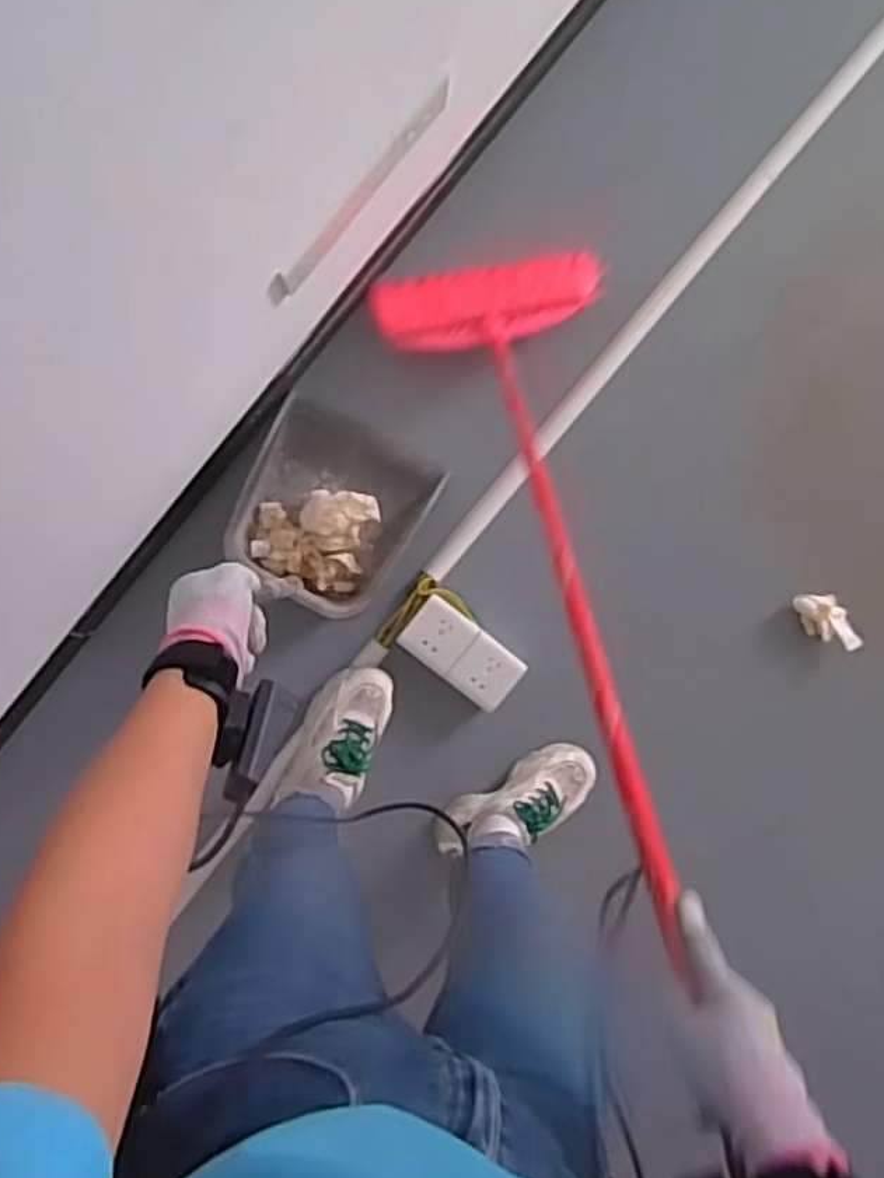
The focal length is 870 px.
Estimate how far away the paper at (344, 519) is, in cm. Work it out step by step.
Endpoints: (297, 519), (381, 519)
Actual size ≈ 12.0 cm
Size in the image = 381 - 297 = 84 px
Distance = focal length · actual size / size in the image = 870 · 12.0 / 84 = 124.3 cm
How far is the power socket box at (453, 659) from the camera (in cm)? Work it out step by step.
Endpoints: (415, 613), (513, 690)
Actual size ≈ 18.5 cm
Size in the image = √((513 - 415)² + (690 - 613)²) = 125 px
Distance = focal length · actual size / size in the image = 870 · 18.5 / 125 = 128.8 cm
